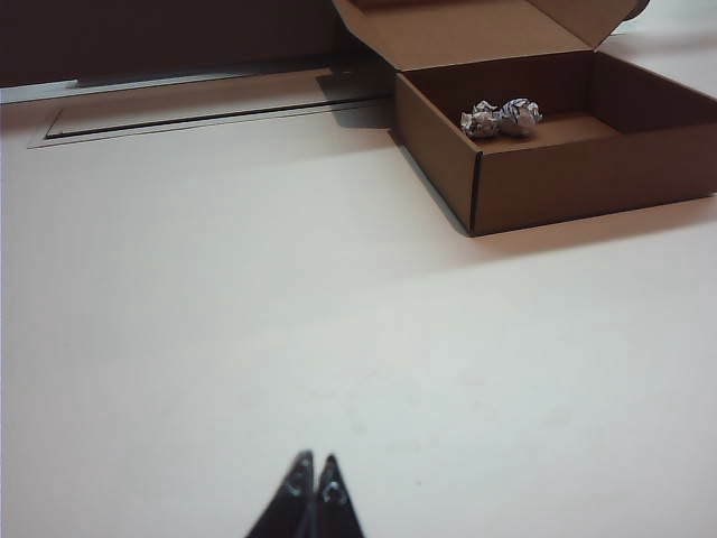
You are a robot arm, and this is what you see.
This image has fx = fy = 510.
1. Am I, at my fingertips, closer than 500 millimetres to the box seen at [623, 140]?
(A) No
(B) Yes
(B) Yes
